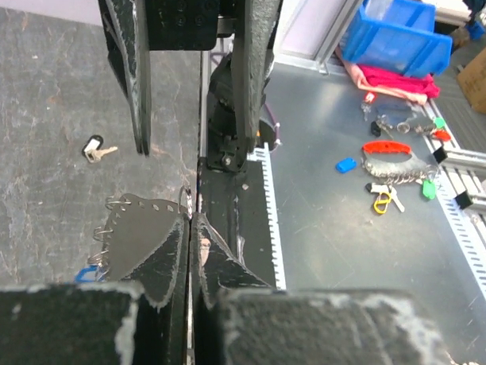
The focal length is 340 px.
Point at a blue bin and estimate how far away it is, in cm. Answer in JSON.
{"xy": [395, 44], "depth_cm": 77.2}
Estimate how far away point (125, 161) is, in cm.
55.8
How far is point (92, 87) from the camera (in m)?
0.64
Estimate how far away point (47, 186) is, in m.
0.50
